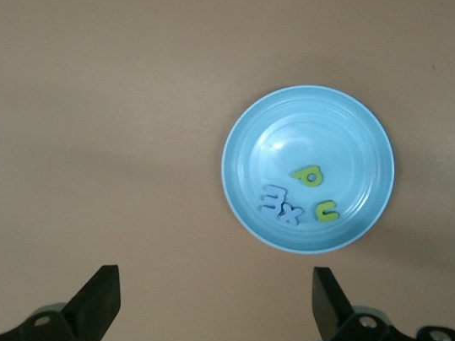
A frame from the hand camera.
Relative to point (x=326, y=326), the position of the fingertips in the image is higher.
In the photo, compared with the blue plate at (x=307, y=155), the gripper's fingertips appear lower.
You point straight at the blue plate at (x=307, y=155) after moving 4 inches to the right and 2 inches up.
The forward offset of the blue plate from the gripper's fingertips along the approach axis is 10 inches.
